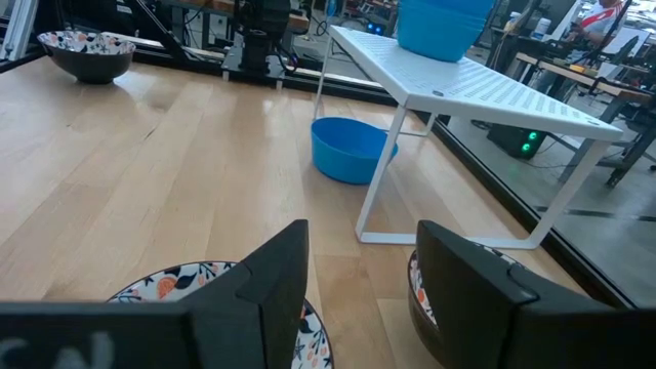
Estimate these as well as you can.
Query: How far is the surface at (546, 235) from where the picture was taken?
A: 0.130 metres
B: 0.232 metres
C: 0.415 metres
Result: C
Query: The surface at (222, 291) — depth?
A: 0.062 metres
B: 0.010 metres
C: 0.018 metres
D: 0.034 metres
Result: A
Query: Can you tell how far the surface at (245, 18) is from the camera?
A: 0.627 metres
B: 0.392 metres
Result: A
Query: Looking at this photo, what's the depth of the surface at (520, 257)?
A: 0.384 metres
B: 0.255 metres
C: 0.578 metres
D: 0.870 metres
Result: A
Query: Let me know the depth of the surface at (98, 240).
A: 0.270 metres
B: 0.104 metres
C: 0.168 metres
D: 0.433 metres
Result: A
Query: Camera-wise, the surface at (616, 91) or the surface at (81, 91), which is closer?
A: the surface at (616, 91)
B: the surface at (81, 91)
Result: B
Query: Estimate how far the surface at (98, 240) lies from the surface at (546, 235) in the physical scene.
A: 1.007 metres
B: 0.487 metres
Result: B
